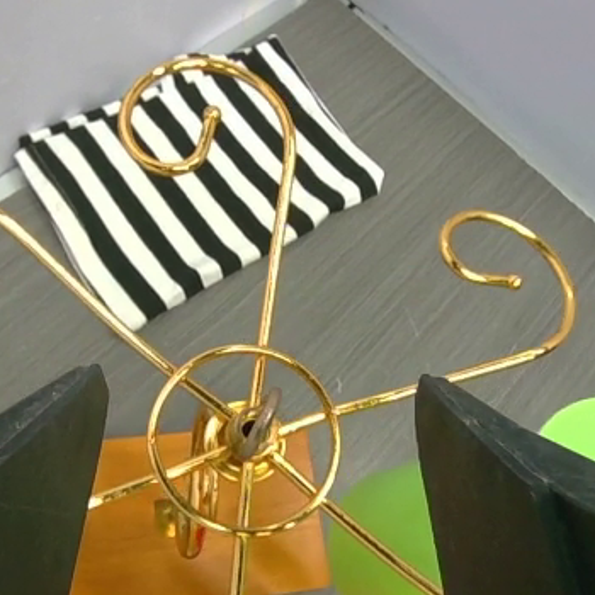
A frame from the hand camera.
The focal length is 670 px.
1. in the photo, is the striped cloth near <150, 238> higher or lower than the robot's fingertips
higher
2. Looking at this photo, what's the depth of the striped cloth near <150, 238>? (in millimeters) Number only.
560
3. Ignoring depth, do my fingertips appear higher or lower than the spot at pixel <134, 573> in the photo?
higher
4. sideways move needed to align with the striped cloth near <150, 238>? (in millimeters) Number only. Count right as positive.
-99
